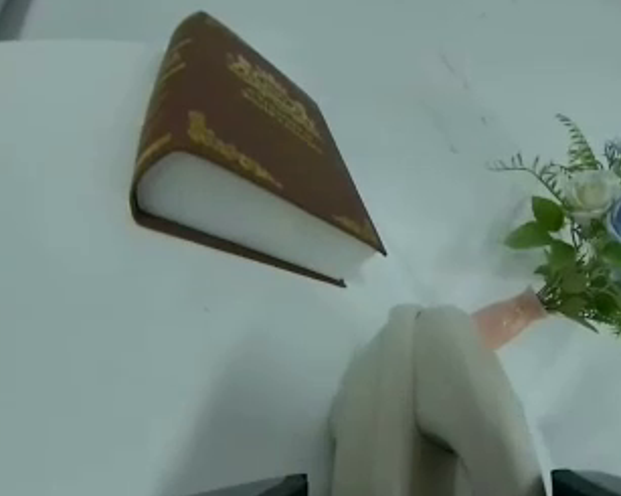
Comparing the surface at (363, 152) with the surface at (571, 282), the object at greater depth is the surface at (363, 152).
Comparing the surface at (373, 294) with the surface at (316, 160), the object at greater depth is the surface at (373, 294).
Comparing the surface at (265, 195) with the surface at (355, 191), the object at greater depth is the surface at (355, 191).
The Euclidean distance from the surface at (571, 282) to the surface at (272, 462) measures 0.309 m.
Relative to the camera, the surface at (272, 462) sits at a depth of 0.113 m.
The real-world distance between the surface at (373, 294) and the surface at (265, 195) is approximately 0.154 m.
